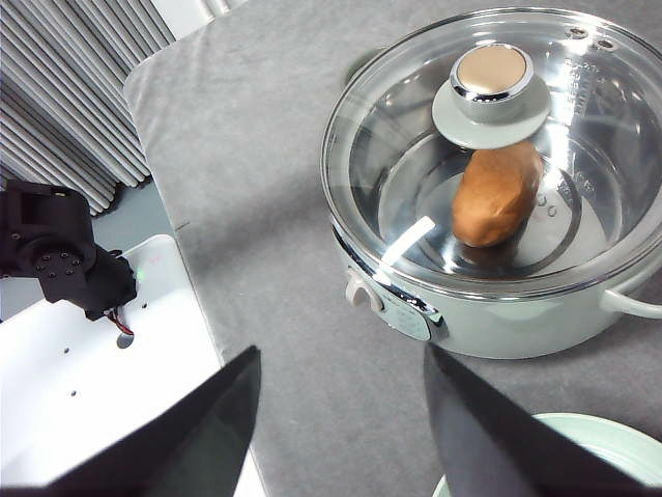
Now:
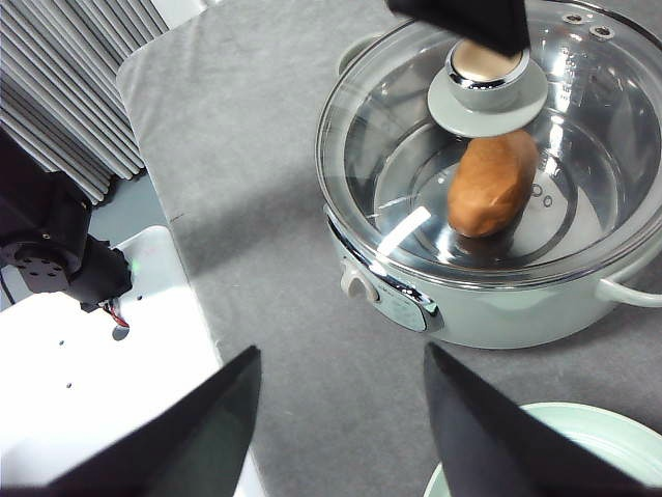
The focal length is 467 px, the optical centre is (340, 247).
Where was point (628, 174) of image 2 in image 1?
[632, 185]
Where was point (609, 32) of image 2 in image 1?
[612, 45]
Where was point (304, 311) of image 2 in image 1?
[308, 320]
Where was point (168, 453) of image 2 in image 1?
on the gripper
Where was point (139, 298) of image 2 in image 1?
[144, 306]
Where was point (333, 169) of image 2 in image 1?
[338, 179]
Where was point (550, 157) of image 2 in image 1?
[554, 167]
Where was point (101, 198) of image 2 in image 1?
[106, 206]
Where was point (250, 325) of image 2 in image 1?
[254, 333]
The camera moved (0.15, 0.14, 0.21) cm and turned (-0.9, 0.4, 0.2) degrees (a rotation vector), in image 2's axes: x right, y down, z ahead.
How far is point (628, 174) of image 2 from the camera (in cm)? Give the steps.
In image 1: (632, 185)
Lens distortion: small
With the camera's turn undone = (632, 185) rotated by (0.9, -0.4, -0.2) degrees = (628, 177)
Parallax in y = 177 - 174 = 3 px, too small to triangulate
Depth ≈ 32.6 cm
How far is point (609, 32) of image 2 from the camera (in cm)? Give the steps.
In image 1: (612, 45)
Lens distortion: small
With the camera's turn undone = (612, 45) rotated by (0.9, -0.4, -0.2) degrees = (609, 36)
Parallax in y = 36 - 32 = 4 px, too small to triangulate
Depth ≈ 31.4 cm
